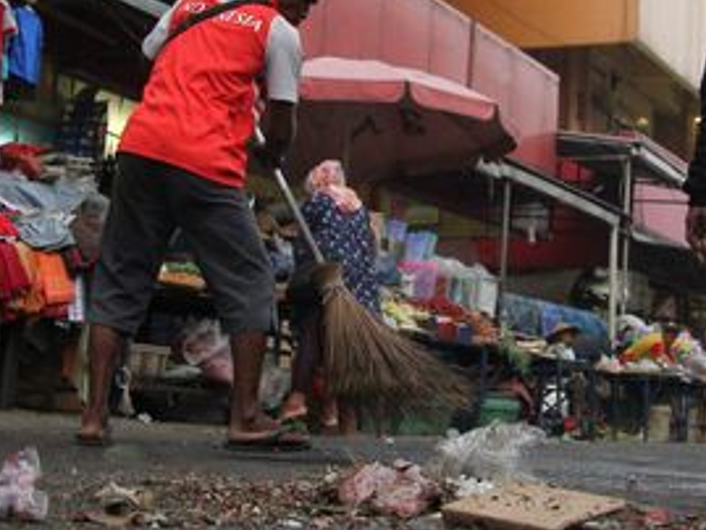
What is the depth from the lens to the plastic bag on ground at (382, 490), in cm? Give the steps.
Edge pixels: (336, 480), (440, 499)
Real size parallel to the image plane ≈ 24.8 cm
Size in the image = √((440 - 336)² + (499 - 480)²) = 106 px
Focal length ≈ 1350 px
Distance = focal length · real size / size in the image = 1350 · 24.8 / 106 = 315.8 cm
